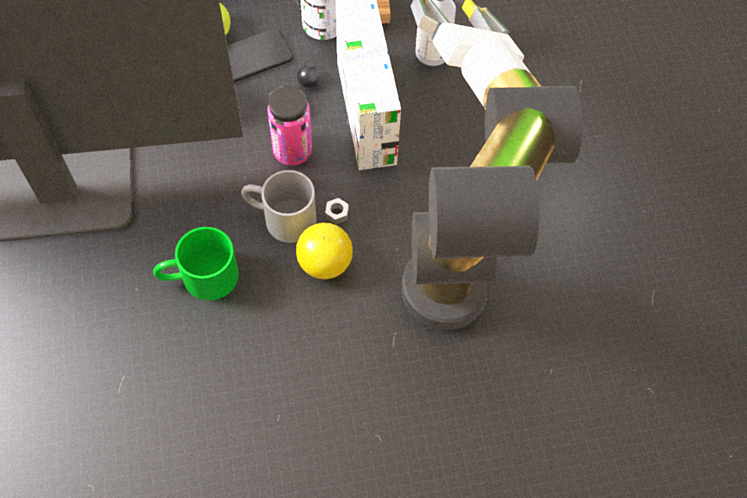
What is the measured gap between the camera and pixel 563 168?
1.543 meters

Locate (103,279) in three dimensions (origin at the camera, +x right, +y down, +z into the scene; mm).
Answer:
(-397, 45, 1441)

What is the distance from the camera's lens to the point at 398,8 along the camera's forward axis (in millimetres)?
1684

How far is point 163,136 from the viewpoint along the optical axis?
4.648 ft

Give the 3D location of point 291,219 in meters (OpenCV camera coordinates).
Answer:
(-0.118, -0.043, 1.409)

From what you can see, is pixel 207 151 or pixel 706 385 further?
pixel 207 151

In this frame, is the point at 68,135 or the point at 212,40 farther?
the point at 68,135

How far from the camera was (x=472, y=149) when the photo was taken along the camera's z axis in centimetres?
155.6

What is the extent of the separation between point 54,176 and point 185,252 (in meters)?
0.222

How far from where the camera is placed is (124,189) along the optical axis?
1499 mm

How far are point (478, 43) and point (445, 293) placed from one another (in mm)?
344

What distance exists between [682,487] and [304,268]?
599 mm

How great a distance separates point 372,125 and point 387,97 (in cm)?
4.7

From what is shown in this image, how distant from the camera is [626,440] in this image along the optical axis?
1.344 meters

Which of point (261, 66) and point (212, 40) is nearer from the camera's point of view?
point (212, 40)

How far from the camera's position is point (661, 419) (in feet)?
4.458

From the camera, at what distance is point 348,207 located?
4.934 ft
